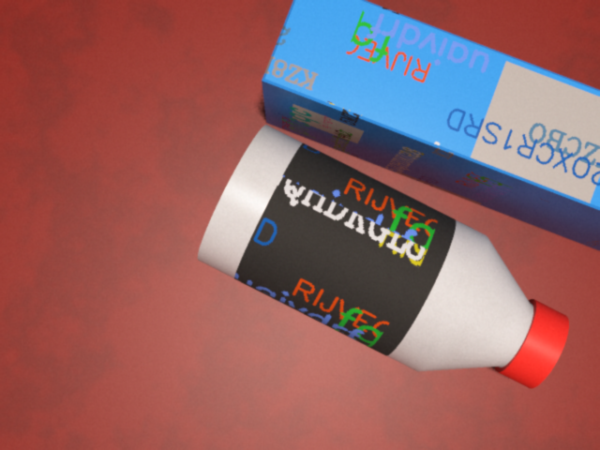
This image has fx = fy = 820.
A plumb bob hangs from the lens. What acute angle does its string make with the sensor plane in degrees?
86

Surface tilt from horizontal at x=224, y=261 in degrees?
59

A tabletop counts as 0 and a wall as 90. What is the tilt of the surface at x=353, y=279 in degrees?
21

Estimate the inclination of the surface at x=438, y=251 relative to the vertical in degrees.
64

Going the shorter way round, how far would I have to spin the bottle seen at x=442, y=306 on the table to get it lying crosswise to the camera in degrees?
27

